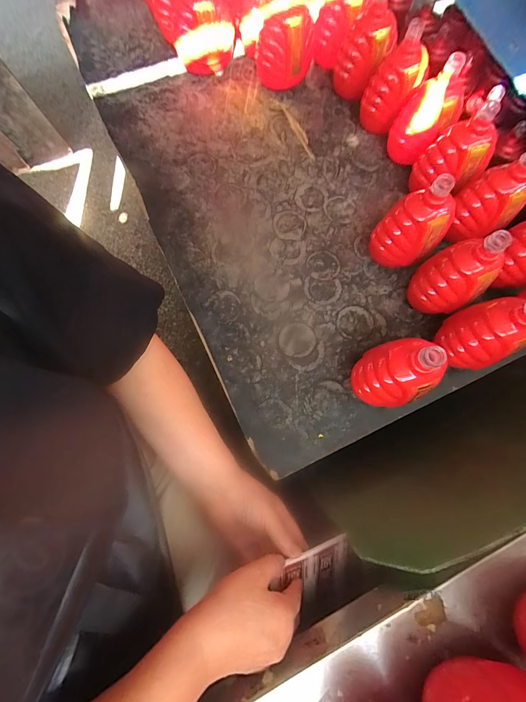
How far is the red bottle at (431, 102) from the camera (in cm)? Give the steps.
Edges: (466, 59), (386, 141)
Real span ≈ 20.6 cm
Apparent span = √((466 − 386)² + (141 − 59)²) = 115 px
Focal length ≈ 300 px
Distance = focal length × real span ÷ apparent span = 300 × 20.6 ÷ 115 = 53.7 cm
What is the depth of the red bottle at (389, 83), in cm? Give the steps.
Edges: (425, 23), (359, 120)
Real span ≈ 21.9 cm
Apparent span = √((425 − 359)² + (120 − 23)²) = 117 px
Distance = focal length × real span ÷ apparent span = 300 × 21.9 ÷ 117 = 56.2 cm
